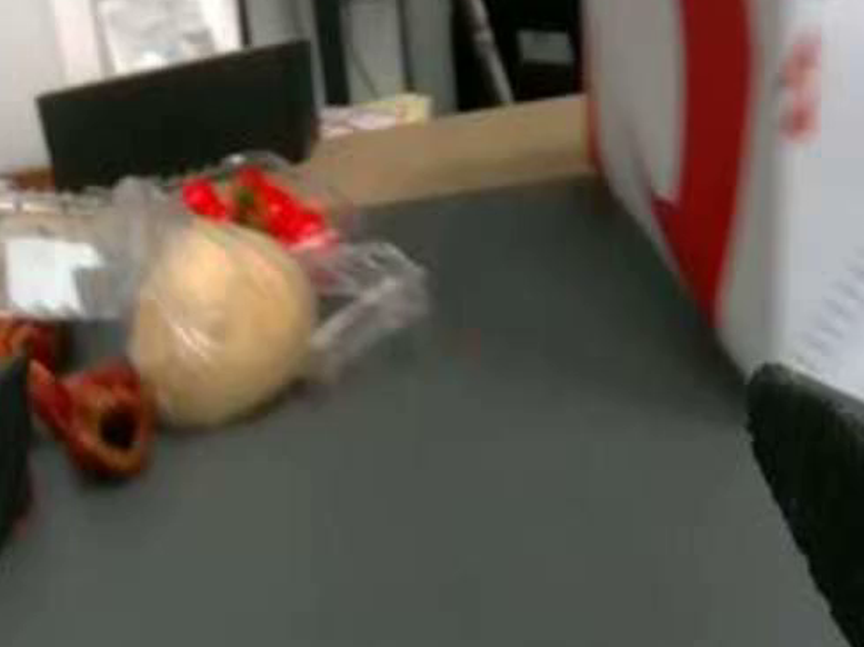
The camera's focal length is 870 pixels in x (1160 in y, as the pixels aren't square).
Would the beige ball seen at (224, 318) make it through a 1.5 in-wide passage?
No.

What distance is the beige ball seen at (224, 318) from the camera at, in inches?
Roughly 13.1 in.

